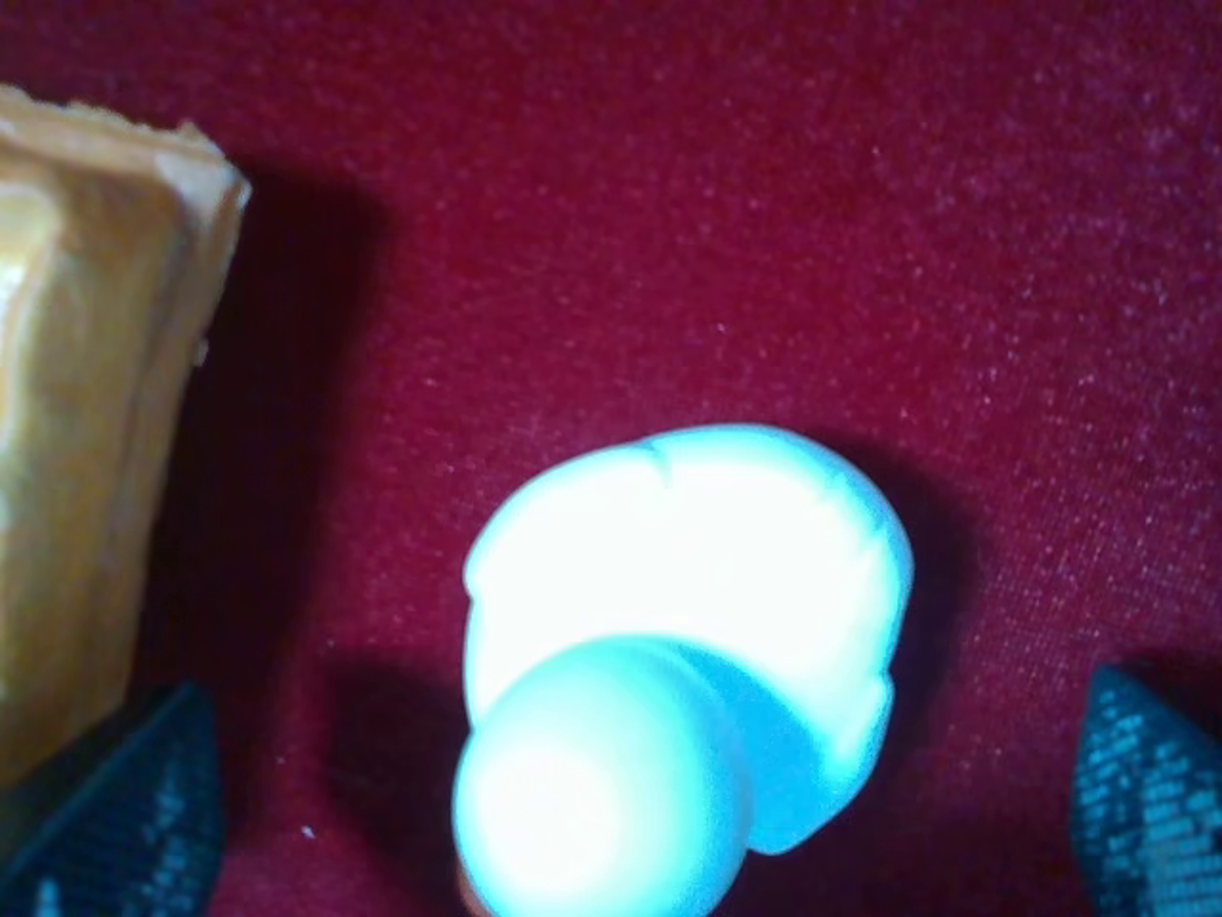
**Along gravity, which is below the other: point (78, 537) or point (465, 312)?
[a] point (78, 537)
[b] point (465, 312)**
[b] point (465, 312)

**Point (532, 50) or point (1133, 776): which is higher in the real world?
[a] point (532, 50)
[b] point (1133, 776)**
[b] point (1133, 776)

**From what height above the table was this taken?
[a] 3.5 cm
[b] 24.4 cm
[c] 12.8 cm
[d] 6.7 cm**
[c] 12.8 cm

